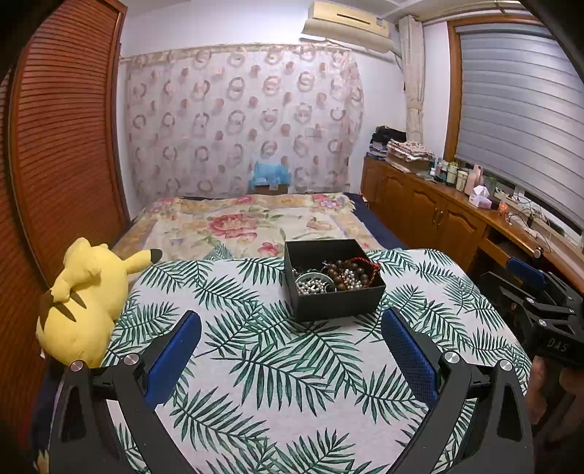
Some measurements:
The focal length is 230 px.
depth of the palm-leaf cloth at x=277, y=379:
23cm.
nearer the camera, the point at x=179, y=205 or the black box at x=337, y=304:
The black box at x=337, y=304.
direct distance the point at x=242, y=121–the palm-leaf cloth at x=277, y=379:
206cm.
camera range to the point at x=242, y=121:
177cm.
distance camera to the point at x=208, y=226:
114cm.
